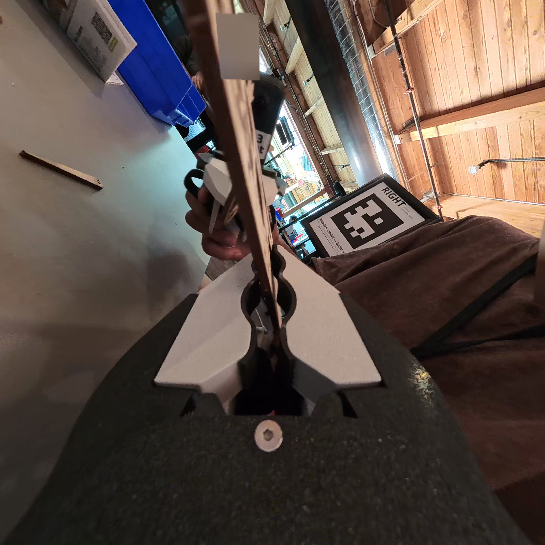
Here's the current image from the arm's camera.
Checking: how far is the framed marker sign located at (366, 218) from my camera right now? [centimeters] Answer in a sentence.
Looking through the camera, the framed marker sign located at (366, 218) is about 69.5 centimeters away.

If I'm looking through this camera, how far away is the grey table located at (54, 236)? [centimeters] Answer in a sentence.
Seen from the camera, the grey table located at (54, 236) lies at a depth of 12.6 centimeters.

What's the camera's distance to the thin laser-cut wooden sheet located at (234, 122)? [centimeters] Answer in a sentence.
The range from the camera to the thin laser-cut wooden sheet located at (234, 122) is 5.2 centimeters.

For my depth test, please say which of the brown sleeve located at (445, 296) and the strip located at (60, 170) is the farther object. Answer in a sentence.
Between the brown sleeve located at (445, 296) and the strip located at (60, 170), the object deeper in the scene is the brown sleeve.

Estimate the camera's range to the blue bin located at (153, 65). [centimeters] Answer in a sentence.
The camera sees the blue bin located at (153, 65) at a depth of 41.4 centimeters.

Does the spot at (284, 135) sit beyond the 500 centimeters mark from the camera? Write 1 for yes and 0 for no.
0

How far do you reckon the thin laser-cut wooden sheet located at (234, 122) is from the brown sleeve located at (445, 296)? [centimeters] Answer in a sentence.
The distance of the thin laser-cut wooden sheet located at (234, 122) from the brown sleeve located at (445, 296) is about 35.6 centimeters.

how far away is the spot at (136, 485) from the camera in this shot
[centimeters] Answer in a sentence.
From the lens, the spot at (136, 485) is about 4.2 centimeters away.

